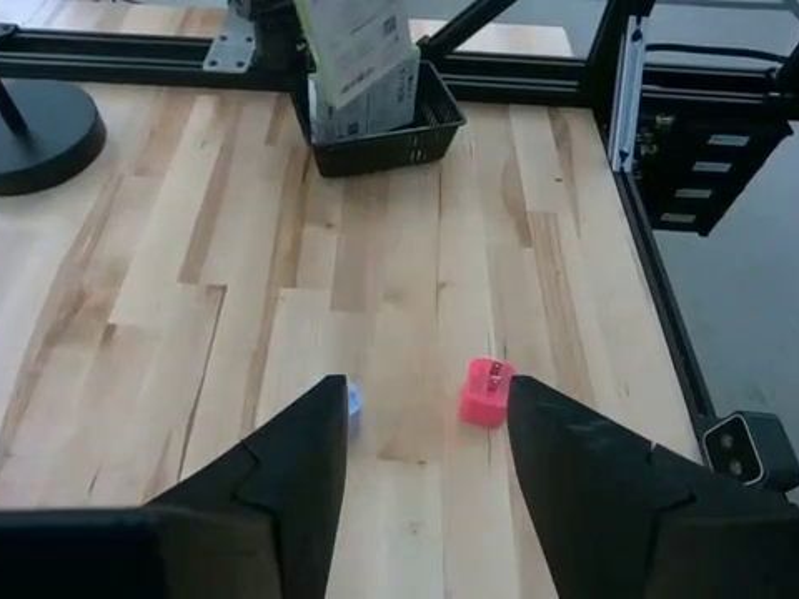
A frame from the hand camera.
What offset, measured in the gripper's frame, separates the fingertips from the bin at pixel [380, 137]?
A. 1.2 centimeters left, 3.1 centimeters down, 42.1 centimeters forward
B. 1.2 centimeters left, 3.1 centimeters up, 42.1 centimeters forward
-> B. 1.2 centimeters left, 3.1 centimeters up, 42.1 centimeters forward
